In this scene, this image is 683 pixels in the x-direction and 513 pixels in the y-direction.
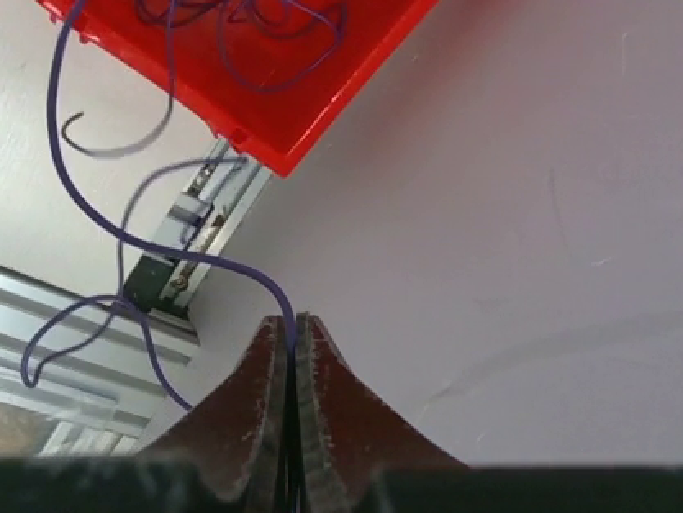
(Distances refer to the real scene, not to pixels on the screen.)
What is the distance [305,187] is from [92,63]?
141 mm

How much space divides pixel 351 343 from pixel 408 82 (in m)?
0.149

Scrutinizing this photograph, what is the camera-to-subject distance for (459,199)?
1.096 ft

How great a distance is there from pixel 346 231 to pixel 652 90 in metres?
0.168

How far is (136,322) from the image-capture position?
45.6 cm

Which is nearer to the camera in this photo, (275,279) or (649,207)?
(649,207)

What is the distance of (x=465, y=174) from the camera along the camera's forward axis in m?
0.338

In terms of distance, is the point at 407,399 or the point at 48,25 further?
the point at 48,25

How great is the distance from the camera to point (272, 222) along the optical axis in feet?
1.458

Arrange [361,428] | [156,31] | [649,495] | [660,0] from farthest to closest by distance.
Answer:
1. [156,31]
2. [660,0]
3. [361,428]
4. [649,495]

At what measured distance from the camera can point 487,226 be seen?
315 mm

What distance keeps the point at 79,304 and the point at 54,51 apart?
15.8cm

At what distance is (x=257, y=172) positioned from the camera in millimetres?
441

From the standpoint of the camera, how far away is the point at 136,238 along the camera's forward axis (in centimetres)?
42.1

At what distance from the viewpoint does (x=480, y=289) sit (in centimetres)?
30.5

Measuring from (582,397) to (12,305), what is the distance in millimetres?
330

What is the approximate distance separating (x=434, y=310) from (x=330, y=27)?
0.529 feet

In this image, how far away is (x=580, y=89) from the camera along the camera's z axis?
30.5 centimetres

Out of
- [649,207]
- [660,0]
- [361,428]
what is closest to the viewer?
[361,428]

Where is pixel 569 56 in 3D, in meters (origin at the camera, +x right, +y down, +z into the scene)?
(0.100, -0.088, 0.317)

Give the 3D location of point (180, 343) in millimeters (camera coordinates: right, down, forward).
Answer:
(-109, 59, 474)

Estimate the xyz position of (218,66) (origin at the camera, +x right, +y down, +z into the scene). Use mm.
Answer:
(-63, -97, 358)

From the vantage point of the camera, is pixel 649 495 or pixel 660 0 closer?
pixel 649 495
